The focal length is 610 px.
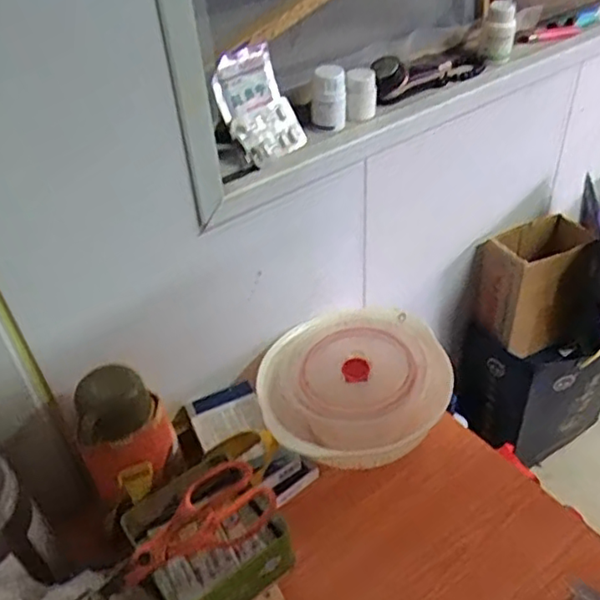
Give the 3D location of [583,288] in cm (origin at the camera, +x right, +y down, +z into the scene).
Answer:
(44.8, -1.8, 97.1)

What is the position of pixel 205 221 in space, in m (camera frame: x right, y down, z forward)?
(-0.093, -0.077, 0.605)

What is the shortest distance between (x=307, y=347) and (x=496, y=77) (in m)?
0.422

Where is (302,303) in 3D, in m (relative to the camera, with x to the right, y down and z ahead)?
(0.004, 0.005, 0.749)

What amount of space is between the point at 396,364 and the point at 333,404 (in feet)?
0.275

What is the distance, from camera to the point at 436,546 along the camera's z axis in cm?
63.2

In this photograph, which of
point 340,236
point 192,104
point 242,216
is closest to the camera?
point 192,104

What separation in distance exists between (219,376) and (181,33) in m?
0.386

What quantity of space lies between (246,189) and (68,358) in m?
0.251

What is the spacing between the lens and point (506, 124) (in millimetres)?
846

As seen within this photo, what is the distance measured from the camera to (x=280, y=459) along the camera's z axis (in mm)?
669

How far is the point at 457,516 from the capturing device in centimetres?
65.3

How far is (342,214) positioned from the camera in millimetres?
717

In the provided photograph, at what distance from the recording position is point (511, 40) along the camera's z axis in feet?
2.621

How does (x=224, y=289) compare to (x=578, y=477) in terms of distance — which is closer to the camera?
(x=224, y=289)

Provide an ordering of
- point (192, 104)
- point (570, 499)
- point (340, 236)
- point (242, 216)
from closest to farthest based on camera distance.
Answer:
point (192, 104)
point (242, 216)
point (340, 236)
point (570, 499)

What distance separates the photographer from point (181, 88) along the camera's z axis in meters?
0.517

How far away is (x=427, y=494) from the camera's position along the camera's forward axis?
676mm

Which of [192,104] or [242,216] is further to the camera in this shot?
[242,216]

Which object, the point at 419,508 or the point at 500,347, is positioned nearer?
the point at 419,508

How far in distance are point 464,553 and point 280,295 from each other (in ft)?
1.109

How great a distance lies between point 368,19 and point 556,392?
0.657 m

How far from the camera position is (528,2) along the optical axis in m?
0.829
